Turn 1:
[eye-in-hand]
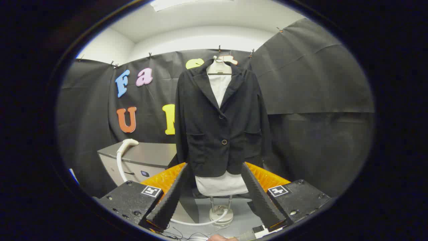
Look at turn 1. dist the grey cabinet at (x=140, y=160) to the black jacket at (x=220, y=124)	42.0 cm
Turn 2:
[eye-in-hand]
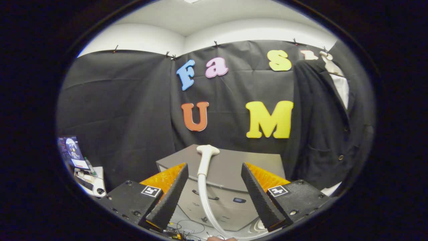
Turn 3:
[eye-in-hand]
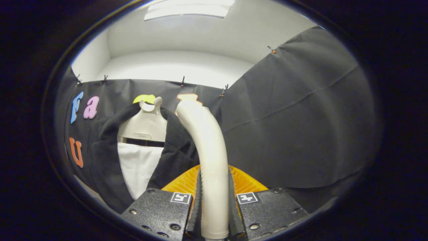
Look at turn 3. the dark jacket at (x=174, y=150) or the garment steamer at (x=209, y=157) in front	The garment steamer
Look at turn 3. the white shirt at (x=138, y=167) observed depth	15.8 cm
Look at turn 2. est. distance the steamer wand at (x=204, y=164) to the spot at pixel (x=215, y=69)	83.8 cm
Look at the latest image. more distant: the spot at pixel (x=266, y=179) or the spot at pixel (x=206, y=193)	The spot at pixel (x=266, y=179)
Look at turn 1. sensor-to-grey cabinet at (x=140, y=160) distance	36.5 cm
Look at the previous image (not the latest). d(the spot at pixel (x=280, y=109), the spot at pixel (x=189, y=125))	80.4 cm
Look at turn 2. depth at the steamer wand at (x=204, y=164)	36.0 cm
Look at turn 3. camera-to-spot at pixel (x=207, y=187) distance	8.7 cm
